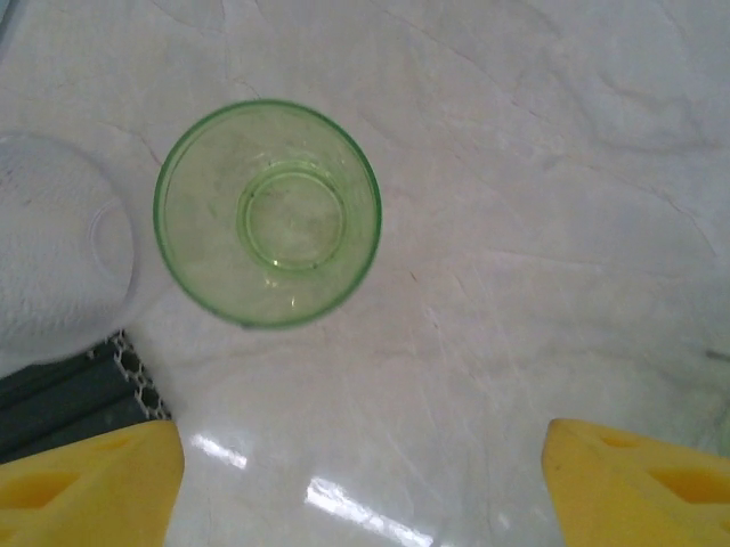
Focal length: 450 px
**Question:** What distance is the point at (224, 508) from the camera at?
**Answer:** roughly 23.3 centimeters

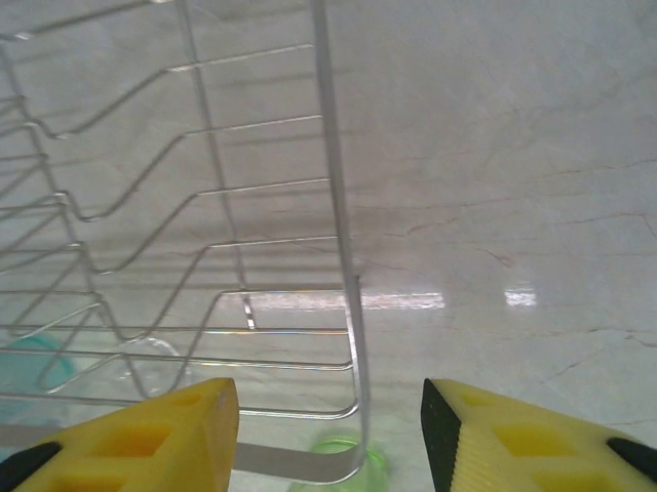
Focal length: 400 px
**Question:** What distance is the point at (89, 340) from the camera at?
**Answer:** roughly 31.8 centimeters

